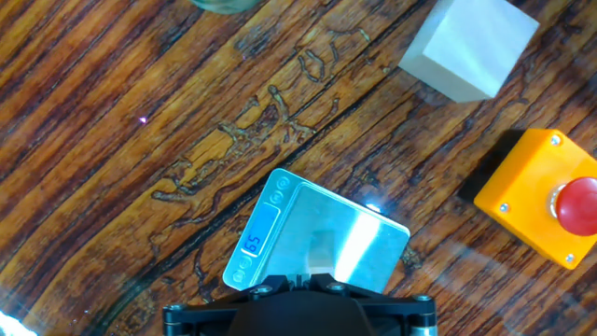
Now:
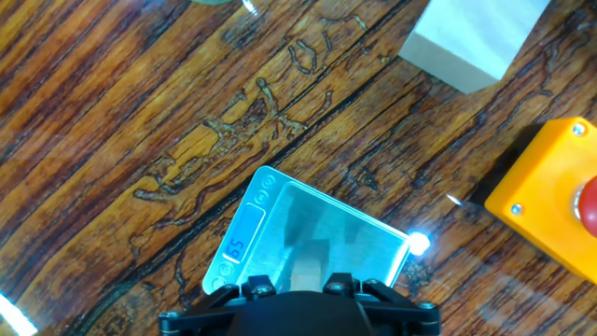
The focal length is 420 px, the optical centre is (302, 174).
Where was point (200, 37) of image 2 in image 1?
[213, 46]
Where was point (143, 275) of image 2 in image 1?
[163, 270]
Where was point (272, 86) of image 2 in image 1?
[283, 93]
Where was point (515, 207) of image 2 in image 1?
[503, 206]
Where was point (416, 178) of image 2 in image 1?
[412, 176]
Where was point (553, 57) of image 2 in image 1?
[530, 69]
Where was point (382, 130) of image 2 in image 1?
[384, 133]
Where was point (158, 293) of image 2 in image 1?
[178, 286]
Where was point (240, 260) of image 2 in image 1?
[257, 254]
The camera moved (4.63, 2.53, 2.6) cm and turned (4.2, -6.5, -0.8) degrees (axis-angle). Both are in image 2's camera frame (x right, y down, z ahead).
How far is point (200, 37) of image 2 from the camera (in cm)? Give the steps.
Same point in image 1: (213, 46)
Lens distortion: small
With the camera's turn undone = (213, 46) rotated by (-4.2, 6.5, 0.8) degrees = (265, 80)
Shift in x = 265 − 200 = 65 px
Pixels from centre = 265 − 302 = -37 px
Depth = (focal length × move right − pixels from centre × move ahead) / shift = (420 × 4.63 − (-37) × 2.6) / 65 = (1944.6 − (-96.2)) / 65 = 2040.8 / 65 = 31.4 cm
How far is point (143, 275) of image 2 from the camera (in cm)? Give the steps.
Same point in image 1: (163, 270)
Lens distortion: small
With the camera's turn undone = (163, 270) rotated by (-4.2, 6.5, 0.8) degrees = (211, 298)
Shift in x = 211 − 143 = 68 px
Pixels from centre = 211 − 302 = -91 px
Depth = (focal length × move right − pixels from centre × move ahead) / shift = (420 × 4.63 − (-91) × 2.6) / 68 = (1944.6 − (-236.6)) / 68 = 2181.2 / 68 = 32.1 cm
